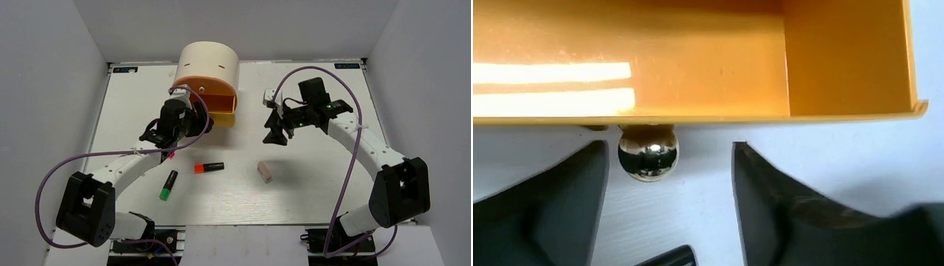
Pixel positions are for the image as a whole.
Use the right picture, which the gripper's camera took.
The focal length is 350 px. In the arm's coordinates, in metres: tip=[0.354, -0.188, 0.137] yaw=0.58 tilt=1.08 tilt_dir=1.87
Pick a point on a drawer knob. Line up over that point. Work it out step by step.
Drawer knob: pixel (649, 150)
Spot straight below the gripper: (668, 148)
Offset right in the image ≈ -0.016 m
Offset up in the image ≈ -0.001 m
Image right, in the arm's axes = (cos(yaw), sin(yaw)) = (cos(0.58), sin(0.58)) = (0.836, 0.548)
Image up, in the arm's axes = (-sin(yaw), cos(yaw)) = (-0.548, 0.836)
Move = offset right · image right + offset up · image up = -0.016 · (0.836, 0.548) + (-0.001) · (-0.548, 0.836) = (-0.013, -0.010) m
Goal = tip + move = (0.354, -0.188) + (-0.013, -0.010) = (0.341, -0.198) m
Length of the move = √((-0.013)² + (-0.010)²) = 0.016 m
Lined up before the move (within 0.02 m)? 0.016 < 0.02, so yes
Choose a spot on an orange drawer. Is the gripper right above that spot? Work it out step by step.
Orange drawer: pixel (671, 7)
Spot straight below the gripper: (668, 148)
Offset right in the image ≈ 0.010 m
Offset up in the image ≈ 0.071 m
Image right, in the arm's axes = (cos(yaw), sin(yaw)) = (cos(0.58), sin(0.58)) = (0.836, 0.548)
Image up, in the arm's axes = (-sin(yaw), cos(yaw)) = (-0.548, 0.836)
Move = offset right · image right + offset up · image up = 0.010 · (0.836, 0.548) + 0.071 · (-0.548, 0.836) = (-0.031, 0.065) m
Goal = tip + move = (0.354, -0.188) + (-0.031, 0.065) = (0.323, -0.123) m
Length of the move = √((-0.031)² + 0.065²) = 0.072 m
Lined up (within 0.02 m)? 0.072 ≥ 0.02, so no
